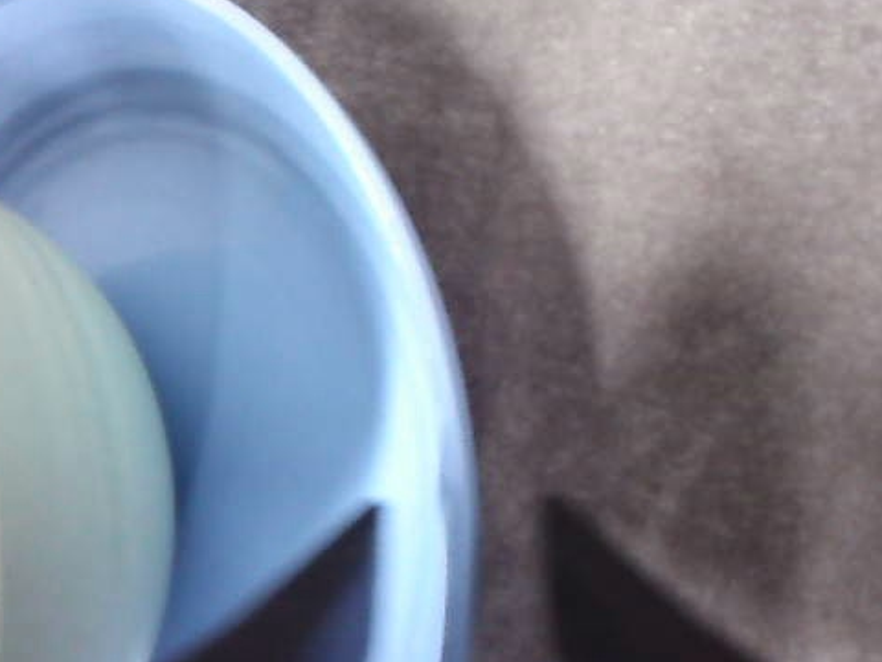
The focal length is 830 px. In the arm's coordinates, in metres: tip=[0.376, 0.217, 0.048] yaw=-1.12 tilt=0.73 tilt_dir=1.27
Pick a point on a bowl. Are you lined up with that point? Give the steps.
Bowl: pixel (6, 497)
Where the gripper would land if it went straight down: (466, 525)
Error right in the image ≈ -0.039 m
Error up in the image ≈ 0.005 m
Image right, in the arm's axes = (cos(yaw), sin(yaw)) = (cos(-1.12), sin(-1.12)) = (0.436, -0.900)
Image up, in the arm's axes = (-sin(yaw), cos(yaw)) = (0.900, 0.436)
Move = error right · image right + error up · image up = -0.039 · (0.436, -0.900) + 0.005 · (0.900, 0.436) = (-0.013, 0.037) m
New position = tip + move = (0.376, 0.217) + (-0.013, 0.037) = (0.363, 0.254) m
Length of the move = √((-0.013)² + 0.037²) = 0.039 m
Lined up (within 0.02 m)? 0.039 ≥ 0.02, so no
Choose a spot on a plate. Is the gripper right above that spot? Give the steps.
Plate: pixel (263, 311)
Where the gripper would land if it went straight down: (466, 525)
Error right in the image ≈ -0.051 m
Error up in the image ≈ 0.036 m
Image right, in the arm's axes = (cos(yaw), sin(yaw)) = (cos(-1.12), sin(-1.12)) = (0.436, -0.900)
Image up, in the arm's axes = (-sin(yaw), cos(yaw)) = (0.900, 0.436)
Move = error right · image right + error up · image up = -0.051 · (0.436, -0.900) + 0.036 · (0.900, 0.436) = (0.010, 0.062) m
New position = tip + move = (0.376, 0.217) + (0.010, 0.062) = (0.386, 0.279) m
Length of the move = √(0.010² + 0.062²) = 0.063 m
Lined up (within 0.02 m)? 0.063 ≥ 0.02, so no
